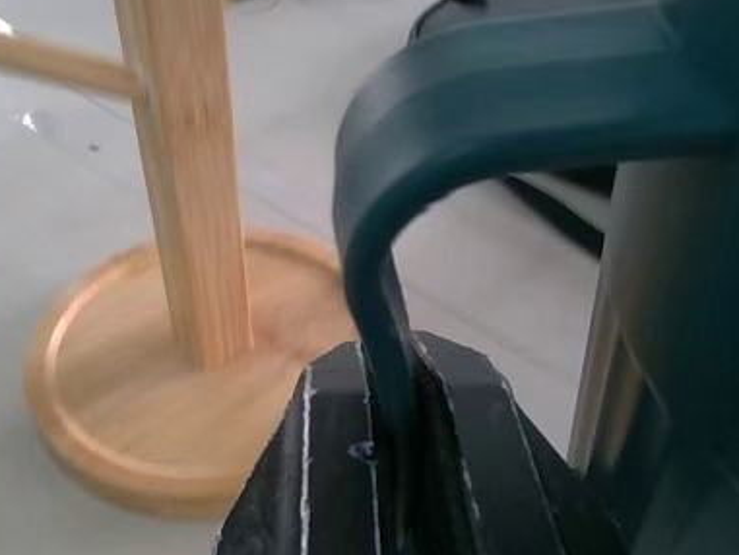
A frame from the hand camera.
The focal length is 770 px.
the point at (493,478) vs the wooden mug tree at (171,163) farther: wooden mug tree at (171,163)
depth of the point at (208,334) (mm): 242
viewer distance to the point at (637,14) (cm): 7.0
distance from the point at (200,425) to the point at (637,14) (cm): 19.9
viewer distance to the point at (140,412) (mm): 242
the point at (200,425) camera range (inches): 9.4
